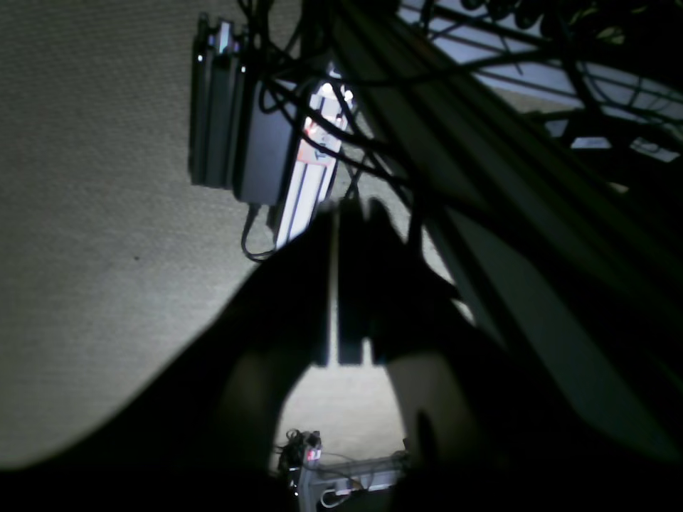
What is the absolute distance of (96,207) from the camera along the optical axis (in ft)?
2.07

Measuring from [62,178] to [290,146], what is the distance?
35.4 cm

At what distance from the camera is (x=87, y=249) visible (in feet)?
2.23

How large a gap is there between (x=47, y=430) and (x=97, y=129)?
0.93 m

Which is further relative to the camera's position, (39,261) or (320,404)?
(320,404)

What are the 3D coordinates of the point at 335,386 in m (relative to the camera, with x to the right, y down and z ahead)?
(-0.016, 0.367, 1.082)

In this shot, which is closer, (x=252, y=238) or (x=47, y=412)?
(x=252, y=238)

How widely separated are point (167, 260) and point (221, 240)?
0.11 metres

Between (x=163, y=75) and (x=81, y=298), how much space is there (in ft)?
1.55

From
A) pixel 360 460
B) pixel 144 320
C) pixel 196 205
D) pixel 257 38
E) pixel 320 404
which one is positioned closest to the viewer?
pixel 257 38

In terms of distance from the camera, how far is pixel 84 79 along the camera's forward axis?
1.677 ft

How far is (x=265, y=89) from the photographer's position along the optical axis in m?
0.50

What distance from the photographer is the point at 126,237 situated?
2.216 feet

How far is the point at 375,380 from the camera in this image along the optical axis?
1090 millimetres

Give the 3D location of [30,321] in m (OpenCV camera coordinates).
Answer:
(-0.614, 0.130, 0.770)

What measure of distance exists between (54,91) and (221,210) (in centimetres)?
27.1

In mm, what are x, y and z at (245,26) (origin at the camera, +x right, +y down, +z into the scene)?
(-121, -289, 489)

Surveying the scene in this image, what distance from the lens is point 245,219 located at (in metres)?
0.69

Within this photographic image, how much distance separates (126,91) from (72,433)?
1.00m

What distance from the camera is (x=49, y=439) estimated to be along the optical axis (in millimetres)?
1069

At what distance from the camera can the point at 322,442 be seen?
1278 millimetres

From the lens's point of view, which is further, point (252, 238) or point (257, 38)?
point (252, 238)

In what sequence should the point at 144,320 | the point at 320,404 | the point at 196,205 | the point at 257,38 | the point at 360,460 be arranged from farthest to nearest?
the point at 360,460 → the point at 320,404 → the point at 144,320 → the point at 196,205 → the point at 257,38
